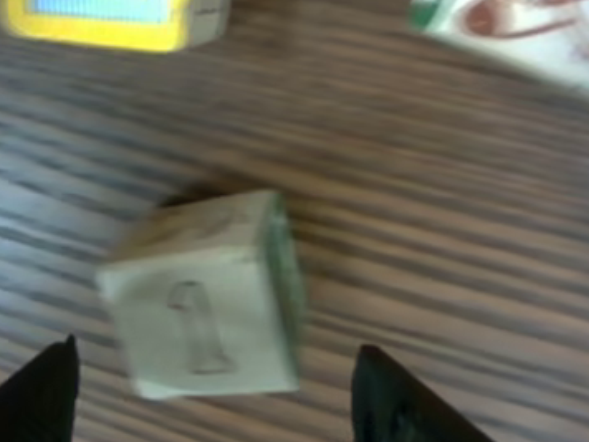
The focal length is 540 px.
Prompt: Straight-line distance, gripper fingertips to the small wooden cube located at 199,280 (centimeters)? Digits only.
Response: 1.6

